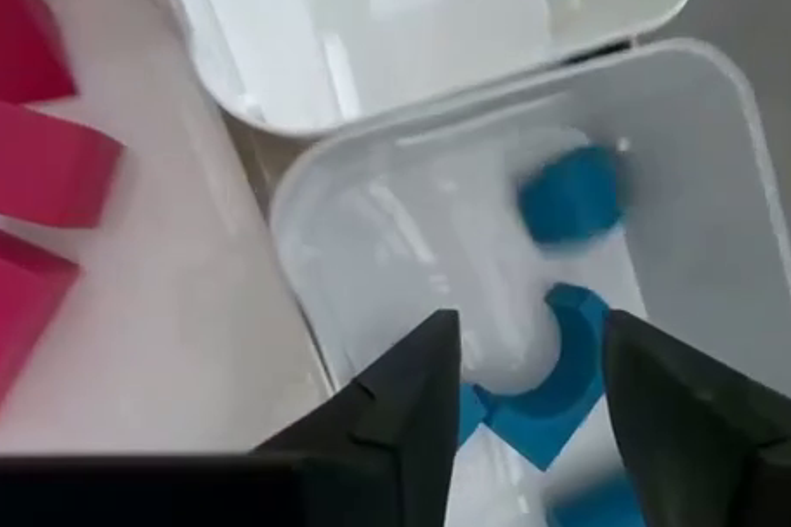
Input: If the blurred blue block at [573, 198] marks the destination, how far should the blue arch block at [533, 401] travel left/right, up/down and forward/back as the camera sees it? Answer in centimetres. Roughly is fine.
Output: 2 centimeters right, 8 centimeters up, 0 centimeters forward
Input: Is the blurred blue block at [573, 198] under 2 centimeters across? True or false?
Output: false
